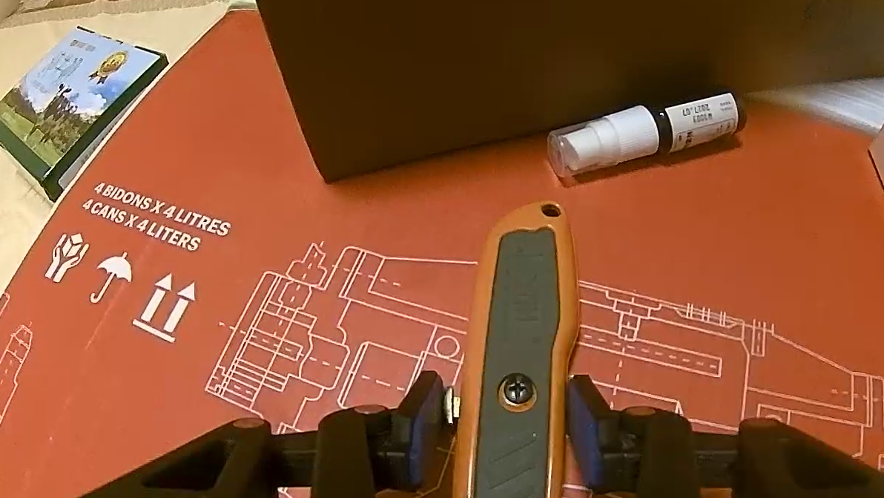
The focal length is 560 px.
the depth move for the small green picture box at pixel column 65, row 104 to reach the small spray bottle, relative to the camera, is closer
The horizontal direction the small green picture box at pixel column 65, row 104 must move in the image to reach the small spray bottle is right.
